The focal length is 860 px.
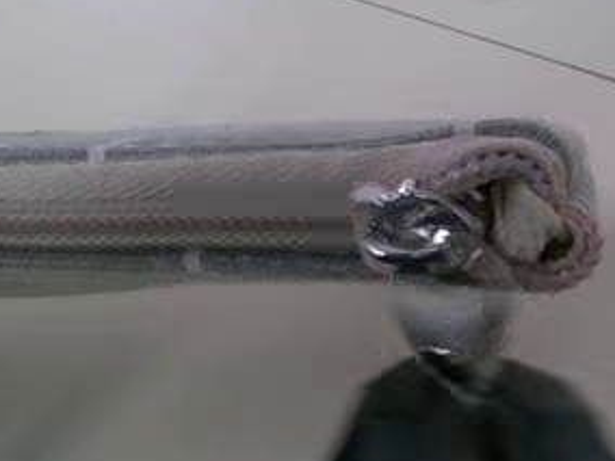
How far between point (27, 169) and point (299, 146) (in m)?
0.029

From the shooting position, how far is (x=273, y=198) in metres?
0.083

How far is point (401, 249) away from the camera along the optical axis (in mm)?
81

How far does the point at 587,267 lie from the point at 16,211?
58mm

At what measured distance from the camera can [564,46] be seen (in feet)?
0.853

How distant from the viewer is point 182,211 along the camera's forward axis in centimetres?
8.5

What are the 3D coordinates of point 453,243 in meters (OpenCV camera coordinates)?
(0.014, 0.001, 0.080)

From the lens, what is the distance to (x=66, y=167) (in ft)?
0.293

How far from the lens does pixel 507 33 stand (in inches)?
10.76

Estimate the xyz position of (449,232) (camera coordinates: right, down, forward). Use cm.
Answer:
(1.3, 0.0, 8.0)

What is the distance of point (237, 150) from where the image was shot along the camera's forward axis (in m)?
0.087

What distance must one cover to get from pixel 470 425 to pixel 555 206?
0.023 metres

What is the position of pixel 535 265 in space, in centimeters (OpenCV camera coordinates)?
(2.2, 0.3, 8.3)

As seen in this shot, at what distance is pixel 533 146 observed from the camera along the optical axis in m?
0.079

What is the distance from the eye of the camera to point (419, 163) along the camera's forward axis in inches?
3.15

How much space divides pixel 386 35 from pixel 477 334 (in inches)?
8.77

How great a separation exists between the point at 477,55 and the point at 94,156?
20.0cm

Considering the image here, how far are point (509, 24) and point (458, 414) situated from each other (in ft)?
0.735
